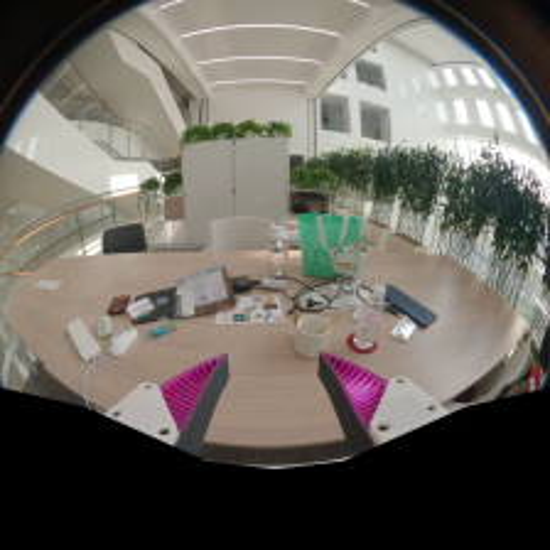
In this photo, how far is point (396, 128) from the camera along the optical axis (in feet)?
15.418

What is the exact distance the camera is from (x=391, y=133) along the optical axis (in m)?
4.988

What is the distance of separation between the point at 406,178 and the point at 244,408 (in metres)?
3.414

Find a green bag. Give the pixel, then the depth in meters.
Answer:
(330, 241), 0.823 meters

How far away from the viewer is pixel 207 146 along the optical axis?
8.346 feet

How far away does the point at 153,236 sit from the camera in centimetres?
368.9

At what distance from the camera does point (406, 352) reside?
48.7cm

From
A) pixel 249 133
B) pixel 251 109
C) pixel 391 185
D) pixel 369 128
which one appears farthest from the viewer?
pixel 251 109

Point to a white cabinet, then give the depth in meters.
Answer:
(234, 178), 2.777 meters

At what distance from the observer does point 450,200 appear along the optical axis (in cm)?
190.4

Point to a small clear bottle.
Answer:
[367,317]

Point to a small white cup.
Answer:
(313,335)

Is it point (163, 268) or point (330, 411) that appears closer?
point (330, 411)

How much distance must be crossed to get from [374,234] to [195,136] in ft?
10.645

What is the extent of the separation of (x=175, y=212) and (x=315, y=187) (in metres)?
2.161

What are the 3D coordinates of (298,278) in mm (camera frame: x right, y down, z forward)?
(91, 20, 884)

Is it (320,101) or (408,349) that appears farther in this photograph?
(320,101)

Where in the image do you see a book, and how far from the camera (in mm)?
(202,293), 719 mm

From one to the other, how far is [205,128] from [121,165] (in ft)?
8.124

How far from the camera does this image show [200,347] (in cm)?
51.6

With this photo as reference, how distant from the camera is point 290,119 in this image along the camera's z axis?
604.3 cm

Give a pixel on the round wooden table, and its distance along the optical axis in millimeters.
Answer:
[259, 369], 465 millimeters

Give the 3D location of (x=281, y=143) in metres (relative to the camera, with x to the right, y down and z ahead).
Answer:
(0.067, -1.822, 2.609)
